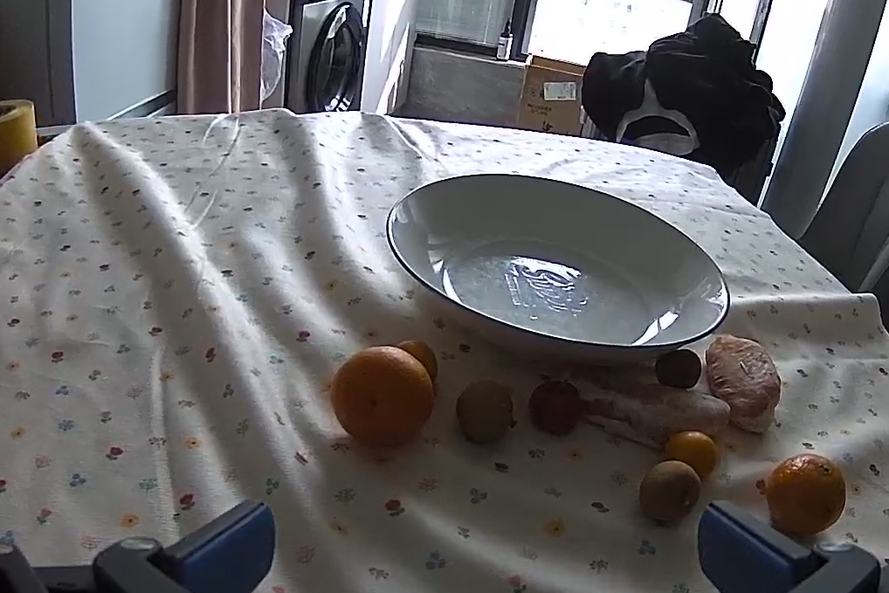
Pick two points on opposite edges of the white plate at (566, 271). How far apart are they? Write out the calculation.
Physical size ≈ 20.4 cm
Opposite edges: (386, 233), (728, 304)
Size in pixels = √((728 − 386)² + (304 − 233)²) = 349 px
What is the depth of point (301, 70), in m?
1.69
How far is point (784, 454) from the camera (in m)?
0.32
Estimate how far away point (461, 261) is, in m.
0.41
